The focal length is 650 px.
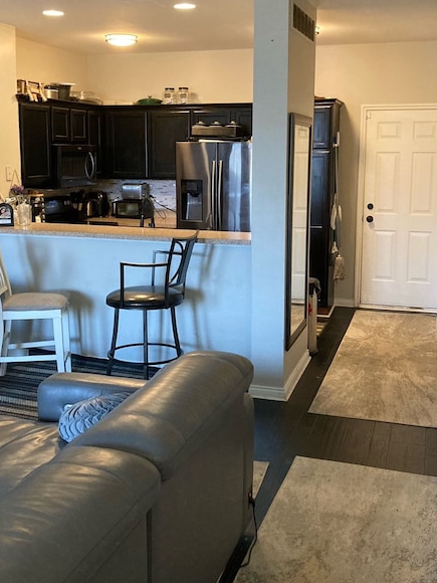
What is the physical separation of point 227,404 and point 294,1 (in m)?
2.75

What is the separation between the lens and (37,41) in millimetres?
6109

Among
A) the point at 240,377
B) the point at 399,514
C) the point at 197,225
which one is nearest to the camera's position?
the point at 240,377

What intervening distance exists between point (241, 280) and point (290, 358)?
611mm

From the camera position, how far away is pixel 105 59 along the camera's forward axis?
7109 mm

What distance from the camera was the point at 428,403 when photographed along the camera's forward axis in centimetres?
419

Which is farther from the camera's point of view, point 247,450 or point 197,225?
point 197,225

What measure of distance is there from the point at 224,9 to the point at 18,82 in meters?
2.13

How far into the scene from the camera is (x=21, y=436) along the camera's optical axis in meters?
2.44

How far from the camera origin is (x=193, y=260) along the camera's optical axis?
14.7 feet

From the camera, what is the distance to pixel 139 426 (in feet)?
5.79

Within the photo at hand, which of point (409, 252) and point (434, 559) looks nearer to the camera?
point (434, 559)

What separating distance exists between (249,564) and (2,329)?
2.48m

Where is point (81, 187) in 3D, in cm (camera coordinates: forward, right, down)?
(703, -149, -114)

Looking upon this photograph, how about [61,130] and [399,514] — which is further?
[61,130]

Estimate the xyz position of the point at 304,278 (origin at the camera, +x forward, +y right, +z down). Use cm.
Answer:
(472, 62, -9)

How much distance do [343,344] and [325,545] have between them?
2857 millimetres

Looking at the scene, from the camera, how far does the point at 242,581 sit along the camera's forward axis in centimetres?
246

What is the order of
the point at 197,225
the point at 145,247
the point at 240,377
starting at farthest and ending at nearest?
the point at 197,225 > the point at 145,247 > the point at 240,377

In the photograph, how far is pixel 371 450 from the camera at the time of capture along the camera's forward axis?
3525mm

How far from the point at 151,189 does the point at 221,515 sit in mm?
5282

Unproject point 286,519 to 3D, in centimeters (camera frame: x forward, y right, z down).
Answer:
(286, 29, 97)

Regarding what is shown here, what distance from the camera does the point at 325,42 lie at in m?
6.05
